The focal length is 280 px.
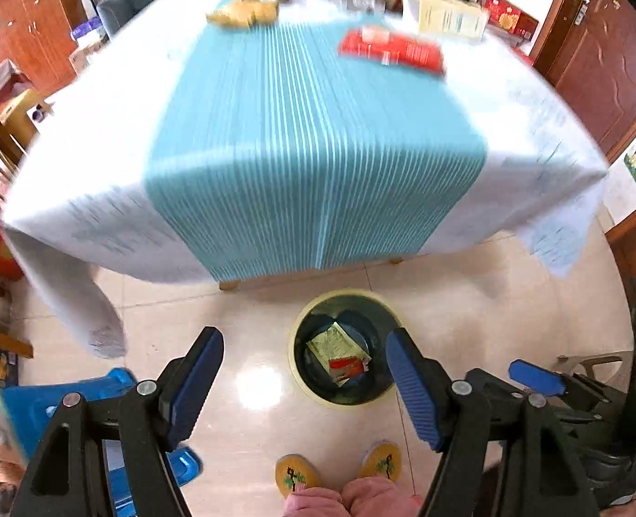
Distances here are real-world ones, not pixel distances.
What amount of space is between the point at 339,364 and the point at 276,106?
0.644 metres

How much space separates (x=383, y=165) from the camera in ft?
0.462

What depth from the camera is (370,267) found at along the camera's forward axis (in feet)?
2.650

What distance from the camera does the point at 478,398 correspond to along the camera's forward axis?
2.73 inches

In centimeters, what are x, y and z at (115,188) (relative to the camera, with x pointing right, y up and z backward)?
(-11.3, 3.9, -12.6)

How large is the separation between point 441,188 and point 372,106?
66mm

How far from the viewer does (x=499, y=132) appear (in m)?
0.159

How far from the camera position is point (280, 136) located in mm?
142

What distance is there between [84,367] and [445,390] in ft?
3.359

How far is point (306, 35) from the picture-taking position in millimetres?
202

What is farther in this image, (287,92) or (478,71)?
(478,71)

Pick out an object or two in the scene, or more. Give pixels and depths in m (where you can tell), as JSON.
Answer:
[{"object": "white tablecloth", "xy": [83, 223], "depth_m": 0.129}, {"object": "red packet", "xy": [346, 364], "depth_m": 0.682}, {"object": "blue plastic stool", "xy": [29, 413]}, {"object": "yellow-green packet", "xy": [330, 343], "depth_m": 0.696}, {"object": "yellow-rimmed bin", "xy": [344, 293]}]

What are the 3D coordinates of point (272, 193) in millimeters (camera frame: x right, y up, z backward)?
(-24, 34, -143)

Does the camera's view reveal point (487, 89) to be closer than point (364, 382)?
Yes

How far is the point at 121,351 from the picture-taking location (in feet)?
0.978

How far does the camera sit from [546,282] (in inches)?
32.25

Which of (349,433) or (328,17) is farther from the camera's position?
(349,433)

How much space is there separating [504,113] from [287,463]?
777 millimetres
